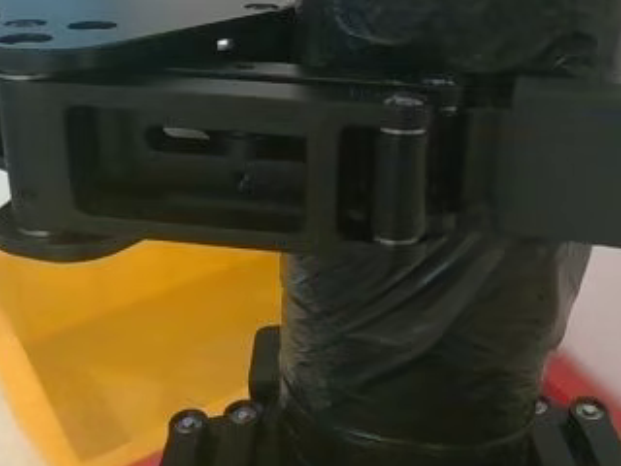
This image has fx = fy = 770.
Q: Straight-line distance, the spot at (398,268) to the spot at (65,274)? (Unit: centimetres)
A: About 39.1cm apart.
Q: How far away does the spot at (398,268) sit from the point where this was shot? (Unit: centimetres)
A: Its depth is about 10.5cm.
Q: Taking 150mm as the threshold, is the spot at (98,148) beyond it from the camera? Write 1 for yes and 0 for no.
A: 0
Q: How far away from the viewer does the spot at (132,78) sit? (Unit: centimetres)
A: Looks like 8.6cm.
